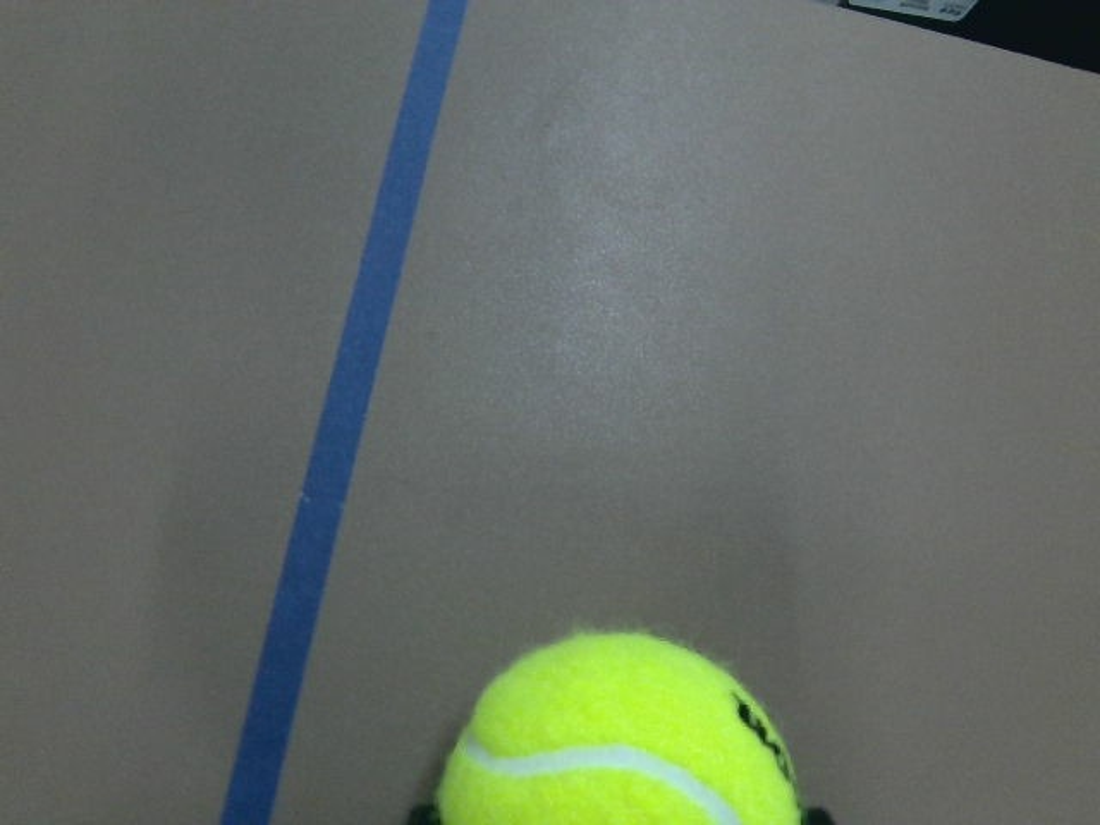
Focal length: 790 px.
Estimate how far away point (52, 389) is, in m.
0.18
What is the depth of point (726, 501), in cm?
19.5
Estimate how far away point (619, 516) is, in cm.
19.1
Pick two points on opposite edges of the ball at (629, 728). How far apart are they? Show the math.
Real size ≈ 5.8 cm
Edges: (463, 728), (777, 728)
Size in pixels = 777 − 463 = 314 px
